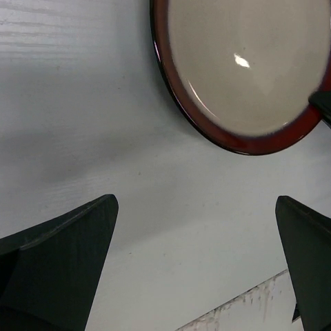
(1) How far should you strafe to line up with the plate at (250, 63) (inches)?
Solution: right 1.7 in
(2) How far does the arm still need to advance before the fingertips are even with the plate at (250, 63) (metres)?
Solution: 0.141 m
